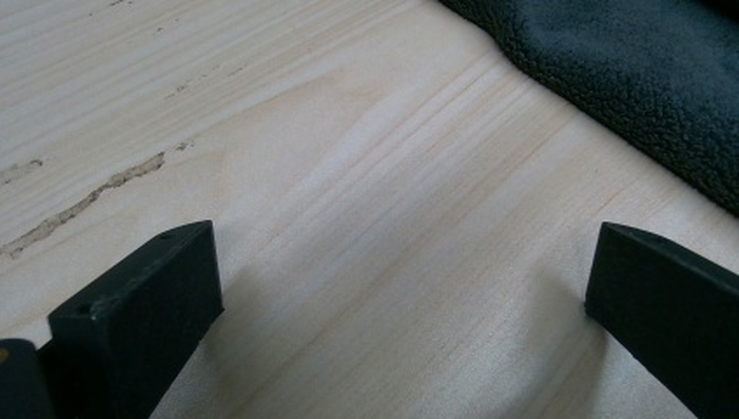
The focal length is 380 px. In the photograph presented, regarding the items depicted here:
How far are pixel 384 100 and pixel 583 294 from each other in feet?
0.272

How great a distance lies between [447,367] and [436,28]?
0.119 meters

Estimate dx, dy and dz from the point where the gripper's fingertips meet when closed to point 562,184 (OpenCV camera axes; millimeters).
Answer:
(48, -14, 0)

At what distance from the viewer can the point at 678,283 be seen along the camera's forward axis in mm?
63

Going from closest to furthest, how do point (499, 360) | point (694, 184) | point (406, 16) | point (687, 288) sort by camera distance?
point (687, 288), point (499, 360), point (694, 184), point (406, 16)

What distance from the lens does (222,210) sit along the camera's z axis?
4.28 inches

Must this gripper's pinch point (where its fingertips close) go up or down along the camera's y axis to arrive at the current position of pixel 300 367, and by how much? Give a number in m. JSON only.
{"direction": "down", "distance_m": 0.031}

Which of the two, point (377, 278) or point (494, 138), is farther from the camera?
point (494, 138)

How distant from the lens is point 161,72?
0.439 feet

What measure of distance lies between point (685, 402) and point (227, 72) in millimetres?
149

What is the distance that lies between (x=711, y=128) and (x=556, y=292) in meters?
0.072

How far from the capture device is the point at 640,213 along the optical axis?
0.356 feet

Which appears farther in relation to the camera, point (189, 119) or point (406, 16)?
point (406, 16)

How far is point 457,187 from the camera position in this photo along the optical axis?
0.368 ft

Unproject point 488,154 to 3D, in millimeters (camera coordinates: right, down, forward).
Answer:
(38, -17, 117)

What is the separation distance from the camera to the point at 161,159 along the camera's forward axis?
0.117 m

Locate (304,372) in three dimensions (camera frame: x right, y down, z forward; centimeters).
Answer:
(-1.5, 3.9, 9.0)

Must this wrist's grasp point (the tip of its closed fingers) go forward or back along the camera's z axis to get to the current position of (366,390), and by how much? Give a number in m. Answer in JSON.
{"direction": "back", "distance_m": 0.025}

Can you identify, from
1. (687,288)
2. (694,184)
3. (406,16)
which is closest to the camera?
(687,288)

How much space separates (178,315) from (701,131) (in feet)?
0.488

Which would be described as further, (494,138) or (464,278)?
(494,138)

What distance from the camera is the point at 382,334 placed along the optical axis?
9.3 cm

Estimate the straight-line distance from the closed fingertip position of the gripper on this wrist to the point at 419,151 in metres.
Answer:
0.026

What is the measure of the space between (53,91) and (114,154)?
3.9cm

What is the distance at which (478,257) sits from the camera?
0.102m

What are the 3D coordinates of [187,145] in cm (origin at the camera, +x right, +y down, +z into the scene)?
(-5.7, -2.0, 11.9)

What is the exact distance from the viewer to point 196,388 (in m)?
0.088
